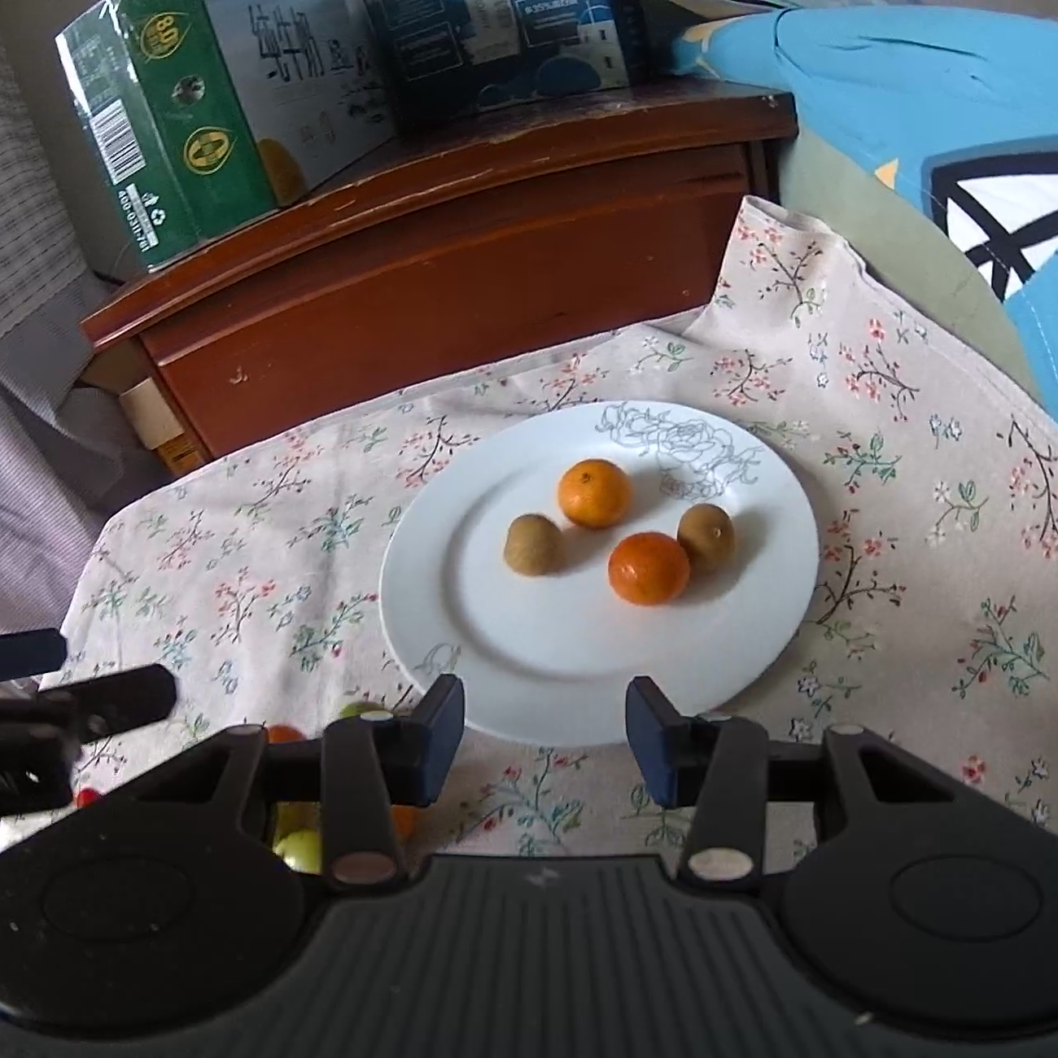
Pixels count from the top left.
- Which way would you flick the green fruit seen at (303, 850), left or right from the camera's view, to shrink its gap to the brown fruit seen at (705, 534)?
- Right.
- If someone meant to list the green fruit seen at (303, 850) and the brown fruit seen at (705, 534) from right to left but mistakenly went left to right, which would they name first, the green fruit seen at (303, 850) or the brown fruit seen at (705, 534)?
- The green fruit.
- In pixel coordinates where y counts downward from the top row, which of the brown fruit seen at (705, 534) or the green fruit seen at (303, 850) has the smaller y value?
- The brown fruit.
